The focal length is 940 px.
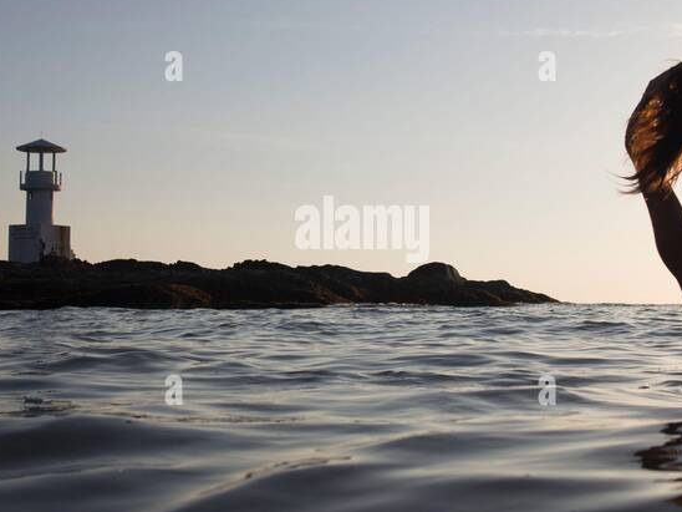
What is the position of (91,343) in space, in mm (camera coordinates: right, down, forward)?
(-3746, 1324, 14263)

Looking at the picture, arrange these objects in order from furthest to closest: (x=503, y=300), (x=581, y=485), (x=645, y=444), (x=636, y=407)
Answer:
1. (x=503, y=300)
2. (x=636, y=407)
3. (x=645, y=444)
4. (x=581, y=485)

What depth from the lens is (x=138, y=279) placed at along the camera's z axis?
39849 mm

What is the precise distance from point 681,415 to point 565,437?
1.10 m

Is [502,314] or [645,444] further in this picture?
[502,314]

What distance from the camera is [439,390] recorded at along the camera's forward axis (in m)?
7.96

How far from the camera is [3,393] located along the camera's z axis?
7.70 meters

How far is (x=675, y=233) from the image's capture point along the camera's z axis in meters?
4.96

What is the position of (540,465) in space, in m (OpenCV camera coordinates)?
(0.98, 1.03, 4.59)

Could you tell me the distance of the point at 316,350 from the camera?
12997mm

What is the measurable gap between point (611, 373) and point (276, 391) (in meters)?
3.54

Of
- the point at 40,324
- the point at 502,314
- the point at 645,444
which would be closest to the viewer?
the point at 645,444

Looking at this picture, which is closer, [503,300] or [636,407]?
[636,407]

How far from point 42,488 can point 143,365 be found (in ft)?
20.3

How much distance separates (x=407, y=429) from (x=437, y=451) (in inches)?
31.3

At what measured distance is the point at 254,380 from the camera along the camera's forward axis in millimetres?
8884

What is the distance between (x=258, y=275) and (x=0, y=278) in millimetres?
10586

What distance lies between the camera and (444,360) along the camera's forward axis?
1116cm

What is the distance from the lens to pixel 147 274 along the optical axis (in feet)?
139

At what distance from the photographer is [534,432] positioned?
5.61 metres

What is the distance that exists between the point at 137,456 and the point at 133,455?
0.05m

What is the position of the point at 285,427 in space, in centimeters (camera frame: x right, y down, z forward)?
(-35, 110, 598)

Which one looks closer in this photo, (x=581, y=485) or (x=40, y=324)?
(x=581, y=485)
